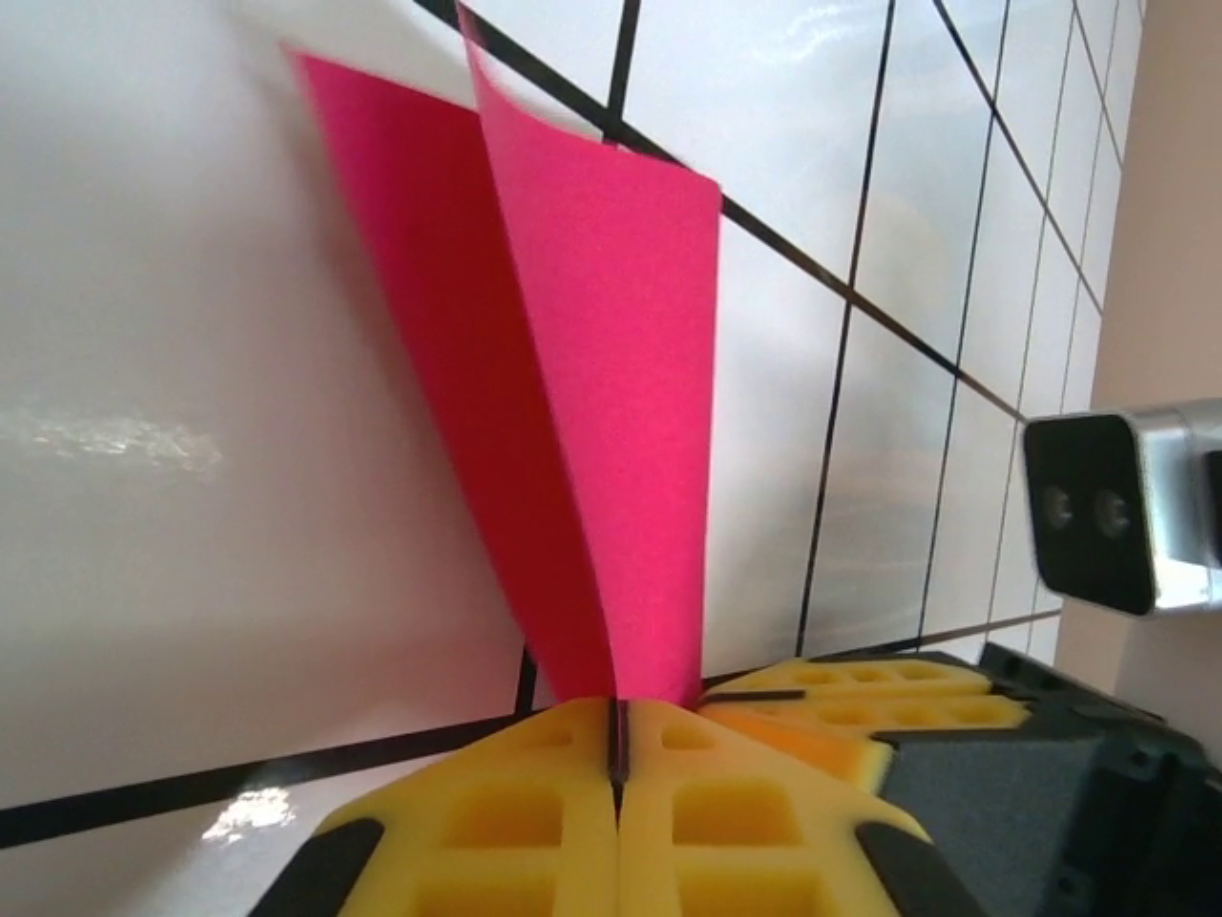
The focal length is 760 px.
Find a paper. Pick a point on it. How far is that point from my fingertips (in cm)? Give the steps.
Where the fingertips would meet: at (618, 738), depth ≈ 9.4 cm
Paper: at (545, 258), depth ≈ 10.9 cm
Ahead = object depth − fingertip depth = 10.9 − 9.4 = 1.5 cm
Right of the fingertips ≈ -1.0 cm
Down from the fingertips ≈ -6.4 cm
Distance = √(ahead² + right² + down²) = √(1.5² + (-1.0)² + (-6.4)²) = 6.6 cm
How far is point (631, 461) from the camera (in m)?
0.13
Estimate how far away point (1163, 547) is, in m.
0.14
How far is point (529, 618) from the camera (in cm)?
12.0
